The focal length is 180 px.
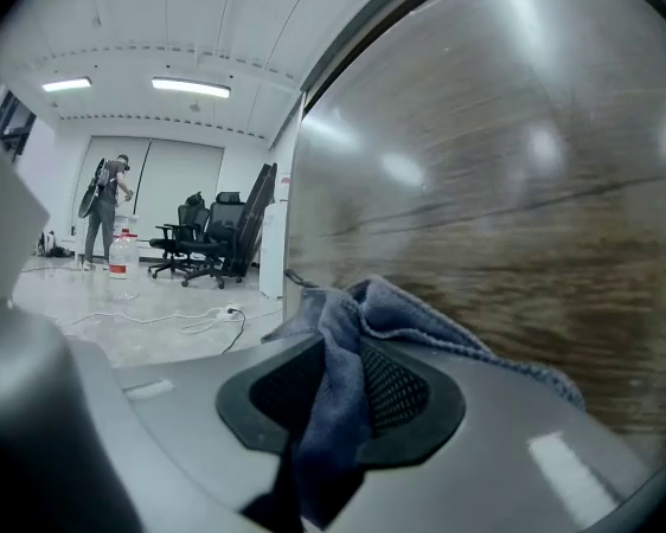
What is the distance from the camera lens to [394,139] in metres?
0.09

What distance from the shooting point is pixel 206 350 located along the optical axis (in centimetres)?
64.9

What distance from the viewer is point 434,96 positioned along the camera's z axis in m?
0.06

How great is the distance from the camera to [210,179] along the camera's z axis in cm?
284.5

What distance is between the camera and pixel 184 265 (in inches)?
80.79

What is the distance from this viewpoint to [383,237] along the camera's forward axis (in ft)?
0.32

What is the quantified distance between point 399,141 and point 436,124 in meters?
0.02

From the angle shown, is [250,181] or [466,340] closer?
[466,340]

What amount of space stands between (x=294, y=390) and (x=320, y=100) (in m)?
0.29

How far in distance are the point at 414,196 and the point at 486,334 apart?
7.1 cm

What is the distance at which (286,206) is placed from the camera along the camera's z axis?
1437 millimetres

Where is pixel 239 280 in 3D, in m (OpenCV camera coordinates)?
(-1.086, 0.170, 1.985)

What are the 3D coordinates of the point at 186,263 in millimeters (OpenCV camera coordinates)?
(-2319, -6, 2431)

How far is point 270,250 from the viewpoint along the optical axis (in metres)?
1.44

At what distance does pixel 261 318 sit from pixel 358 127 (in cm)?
114.6

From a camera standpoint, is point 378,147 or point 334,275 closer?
point 378,147

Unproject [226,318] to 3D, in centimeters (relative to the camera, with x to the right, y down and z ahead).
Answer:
(-62.7, 31.1, 97.4)

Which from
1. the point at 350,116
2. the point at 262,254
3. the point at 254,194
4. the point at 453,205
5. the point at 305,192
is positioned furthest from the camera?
the point at 254,194

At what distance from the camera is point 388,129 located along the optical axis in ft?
0.30

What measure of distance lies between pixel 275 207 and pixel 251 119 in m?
2.52

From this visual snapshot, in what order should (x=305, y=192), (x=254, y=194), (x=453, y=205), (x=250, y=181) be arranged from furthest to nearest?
(x=250, y=181), (x=254, y=194), (x=305, y=192), (x=453, y=205)

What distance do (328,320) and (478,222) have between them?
0.10m
